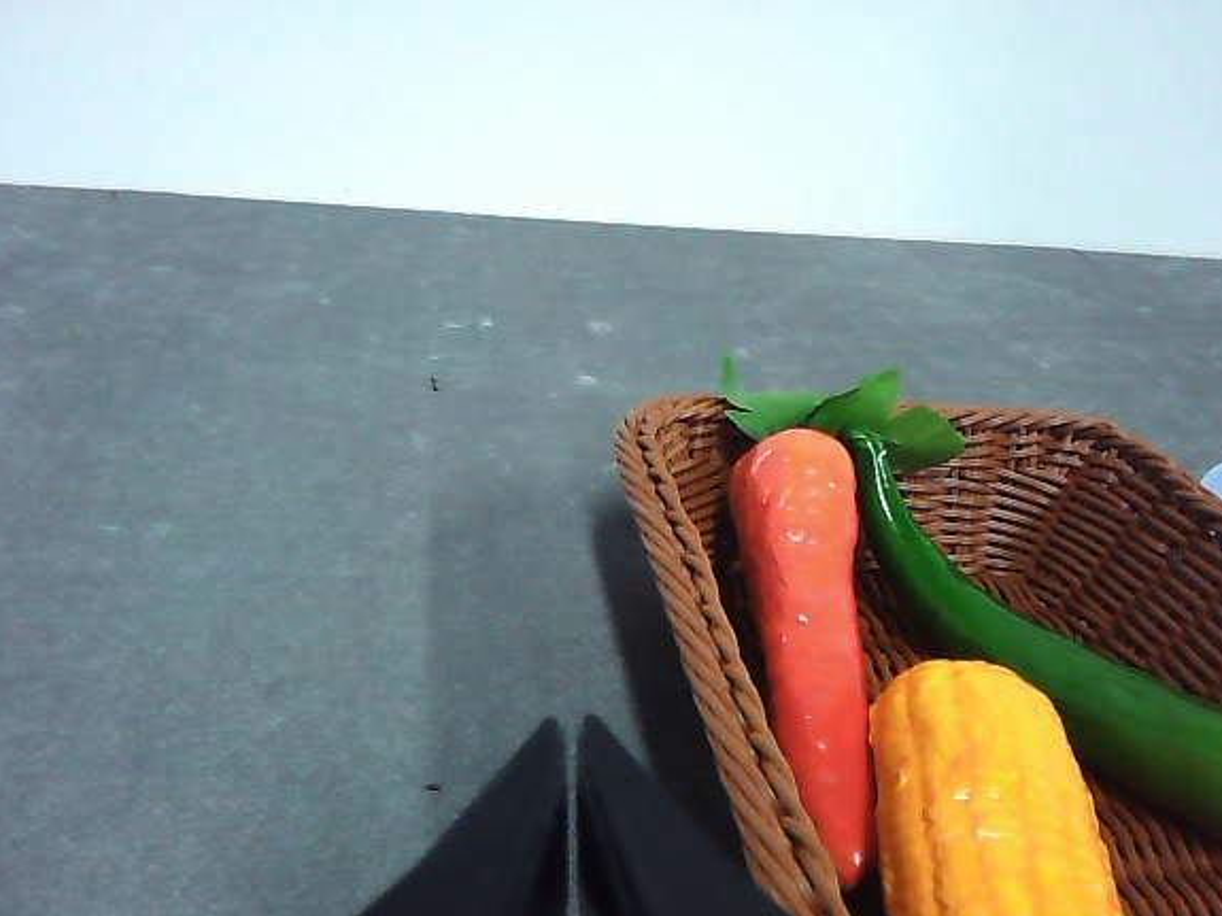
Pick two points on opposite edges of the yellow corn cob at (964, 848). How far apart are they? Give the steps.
Actual size ≈ 4.5 cm
Opposite edges: (881, 860), (1098, 830)
Size in pixels = √((1098 - 881)² + (860 - 830)²) = 219 px
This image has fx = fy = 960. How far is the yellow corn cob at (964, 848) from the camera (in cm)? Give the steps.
Depth = focal length · actual size / size in pixels = 960 · 4.5 / 219 = 19.7 cm
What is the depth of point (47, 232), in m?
0.598
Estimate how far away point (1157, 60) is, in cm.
72.6
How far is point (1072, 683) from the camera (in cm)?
27.6
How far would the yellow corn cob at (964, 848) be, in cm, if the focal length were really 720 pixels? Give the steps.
Depth = focal length · actual size / size in pixels = 720 · 4.5 / 219 = 14.8 cm
